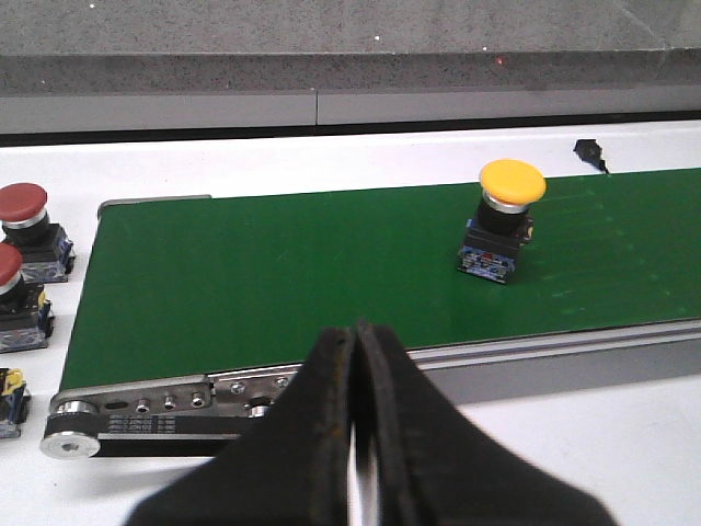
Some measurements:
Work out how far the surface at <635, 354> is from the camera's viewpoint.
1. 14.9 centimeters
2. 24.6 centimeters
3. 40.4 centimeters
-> 3.
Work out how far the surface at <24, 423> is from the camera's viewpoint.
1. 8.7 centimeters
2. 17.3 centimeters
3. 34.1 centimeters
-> 3.
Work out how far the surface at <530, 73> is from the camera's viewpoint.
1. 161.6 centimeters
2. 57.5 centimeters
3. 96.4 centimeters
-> 2.
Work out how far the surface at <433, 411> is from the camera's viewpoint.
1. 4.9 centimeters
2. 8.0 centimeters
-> 2.
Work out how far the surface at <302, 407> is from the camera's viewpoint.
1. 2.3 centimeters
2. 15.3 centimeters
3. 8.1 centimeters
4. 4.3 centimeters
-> 3.
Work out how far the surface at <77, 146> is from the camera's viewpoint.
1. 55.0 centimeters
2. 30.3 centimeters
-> 1.
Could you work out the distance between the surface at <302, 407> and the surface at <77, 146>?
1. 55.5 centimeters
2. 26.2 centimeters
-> 1.
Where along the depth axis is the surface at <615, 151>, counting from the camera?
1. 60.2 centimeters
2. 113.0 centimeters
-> 1.
